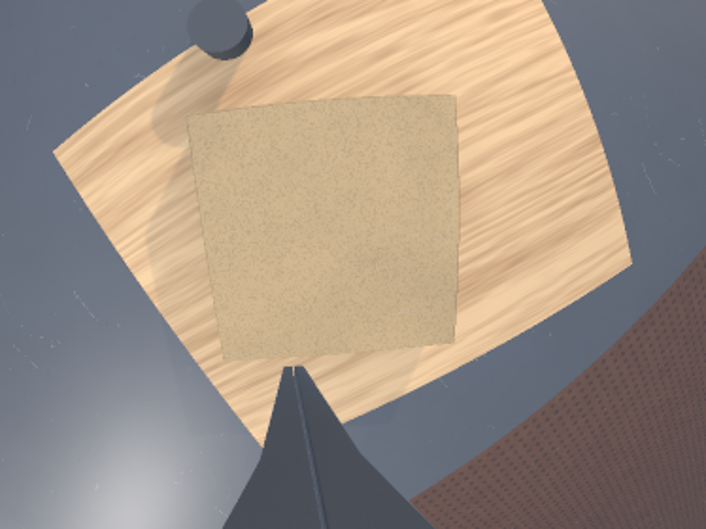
> How far does the box at (329, 223) sit from the cap at (219, 27)? Spell it out.
One hundred six millimetres
> the depth at point (603, 223)? Spell it out.
Two hundred sixty-four millimetres
> camera to point (667, 248) distance pls
Spell it out.
Two hundred seventy-seven millimetres
> The box at (329, 223) is how far from the camera? Spell it out.
Two hundred seven millimetres
> Which one's further back, the cap at (219, 27) or point (569, 159)?
Point (569, 159)
